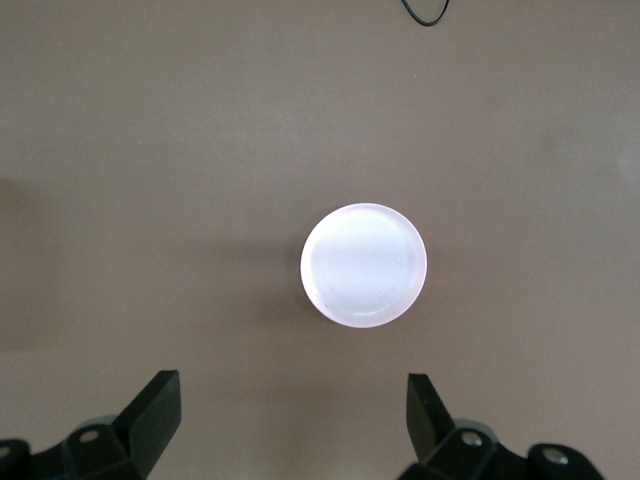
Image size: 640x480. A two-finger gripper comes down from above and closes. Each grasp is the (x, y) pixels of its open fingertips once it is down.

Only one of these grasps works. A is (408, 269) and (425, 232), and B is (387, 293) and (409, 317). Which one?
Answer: B

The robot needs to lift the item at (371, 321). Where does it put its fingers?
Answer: [[397, 258], [435, 243]]

